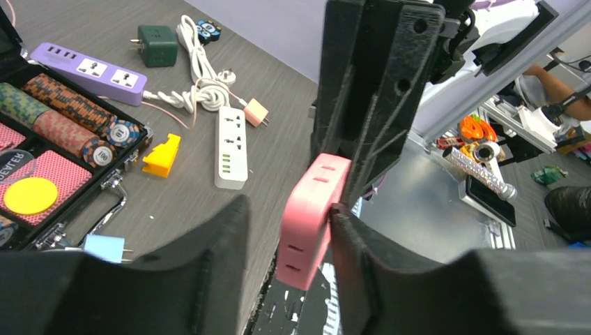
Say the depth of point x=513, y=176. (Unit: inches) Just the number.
112.3
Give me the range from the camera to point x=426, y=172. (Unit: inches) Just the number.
31.4
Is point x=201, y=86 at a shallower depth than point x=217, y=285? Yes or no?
No
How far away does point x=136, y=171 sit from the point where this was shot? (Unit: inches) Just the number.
18.2
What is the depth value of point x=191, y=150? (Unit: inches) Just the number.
20.7
